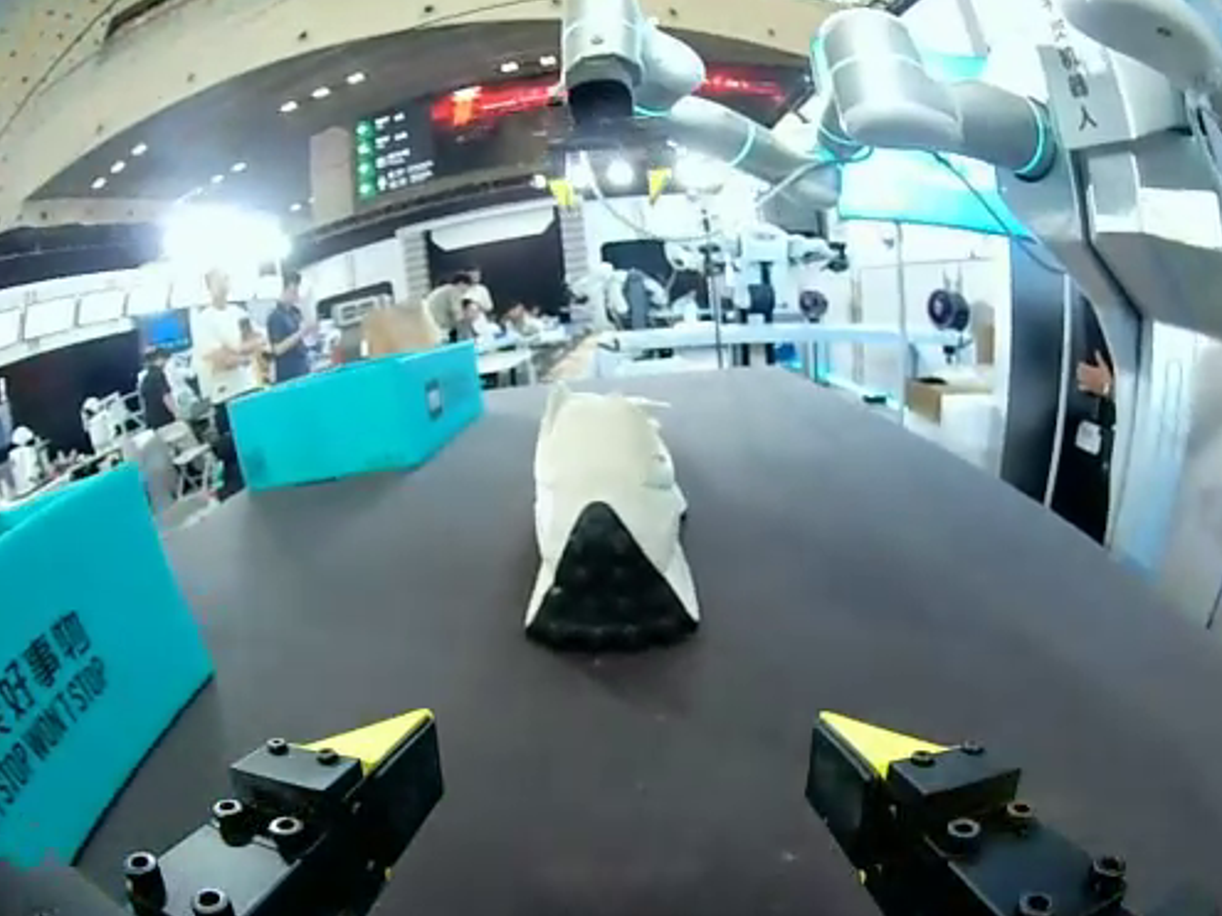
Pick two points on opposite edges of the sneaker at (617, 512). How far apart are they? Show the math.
Physical size ≈ 12.3 cm
Opposite edges: (610, 646), (625, 395)
Apparent size = √((625 − 610)² + (646 − 395)²) = 251 px
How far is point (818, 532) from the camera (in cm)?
36.8
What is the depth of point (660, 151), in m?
0.46
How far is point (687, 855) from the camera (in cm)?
14.9
